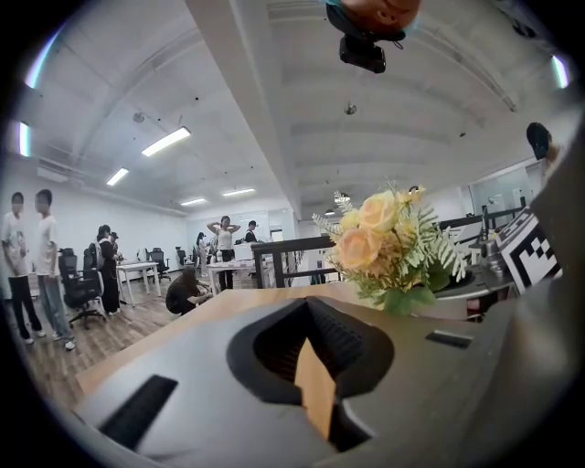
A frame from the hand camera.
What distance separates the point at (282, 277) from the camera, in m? 1.06 m
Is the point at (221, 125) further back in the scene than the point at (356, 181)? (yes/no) no
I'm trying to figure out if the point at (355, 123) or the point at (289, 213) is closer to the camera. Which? the point at (355, 123)
